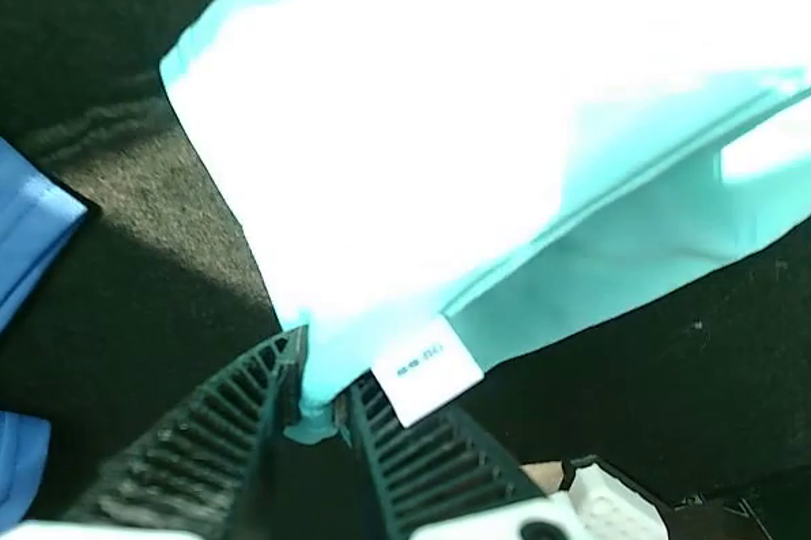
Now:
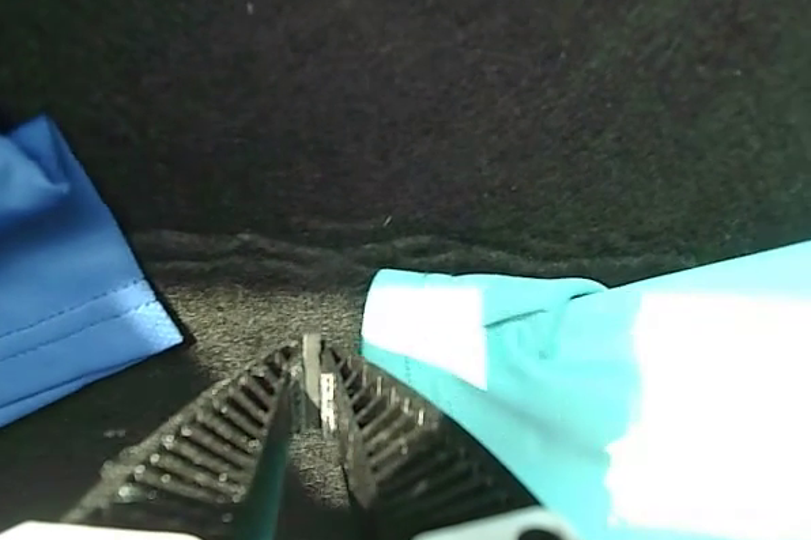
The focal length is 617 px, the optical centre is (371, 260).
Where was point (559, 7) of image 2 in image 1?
out of view
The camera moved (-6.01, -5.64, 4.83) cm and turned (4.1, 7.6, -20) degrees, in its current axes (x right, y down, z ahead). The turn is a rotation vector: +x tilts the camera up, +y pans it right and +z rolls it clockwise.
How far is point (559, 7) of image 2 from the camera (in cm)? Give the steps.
Same point in image 1: out of view, so can't triangulate
Depth by eye ≈ 13.0 cm
